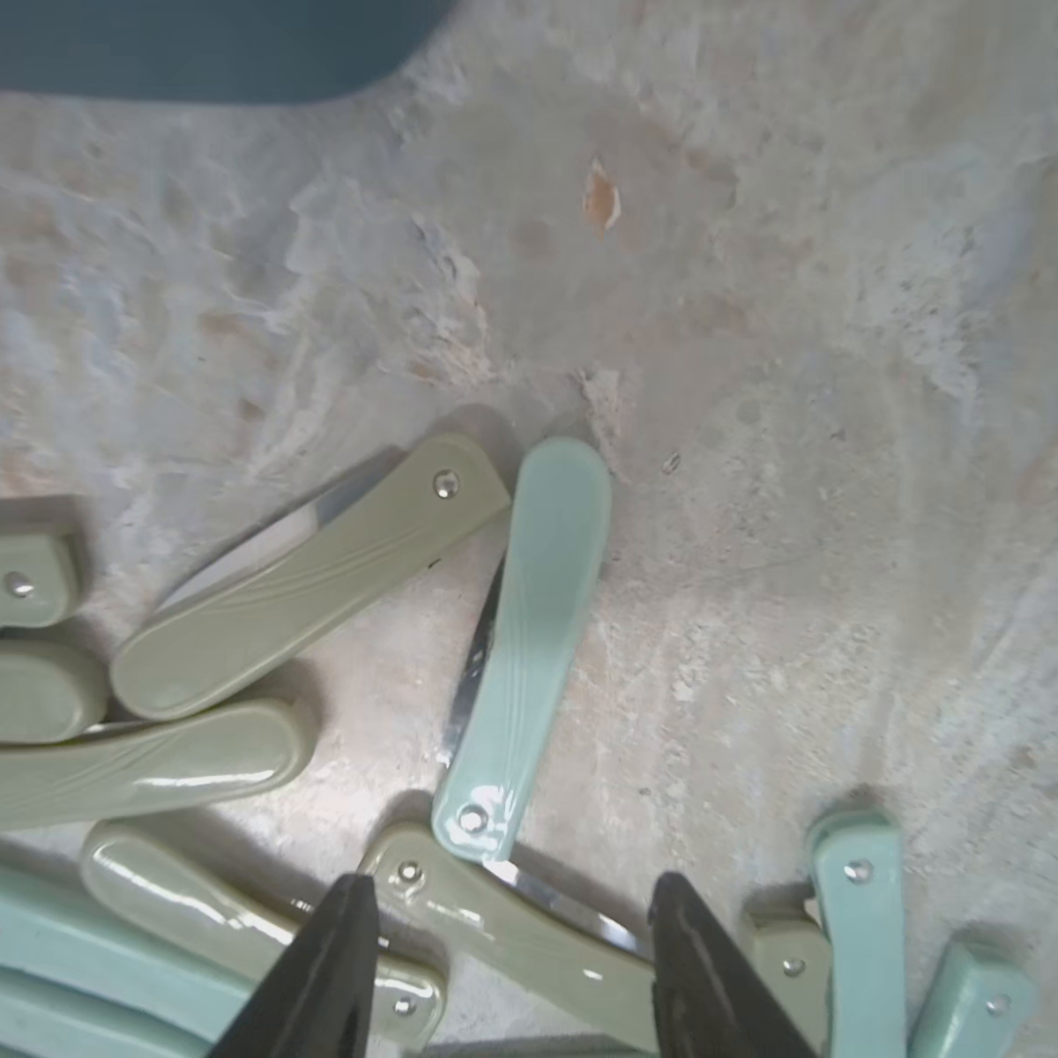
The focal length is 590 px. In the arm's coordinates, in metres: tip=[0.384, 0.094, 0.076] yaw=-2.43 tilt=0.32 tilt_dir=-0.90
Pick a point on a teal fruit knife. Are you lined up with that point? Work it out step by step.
Teal fruit knife: at (527, 642)
Going straight down, the gripper lands at: (510, 738)
Error right in the image ≈ 0.004 m
Error up in the image ≈ 0.023 m
Image right, in the arm's axes = (cos(yaw), sin(yaw)) = (cos(-2.43), sin(-2.43)) = (-0.757, -0.653)
Image up, in the arm's axes = (-sin(yaw), cos(yaw)) = (0.653, -0.757)
Move = error right · image right + error up · image up = 0.004 · (-0.757, -0.653) + 0.023 · (0.653, -0.757) = (0.012, -0.020) m
New position = tip + move = (0.384, 0.094) + (0.012, -0.020) = (0.396, 0.074) m
Distance to move = √(0.012² + (-0.020)²) = 0.023 m
Lined up (within 0.02 m)? 0.023 ≥ 0.02, so no
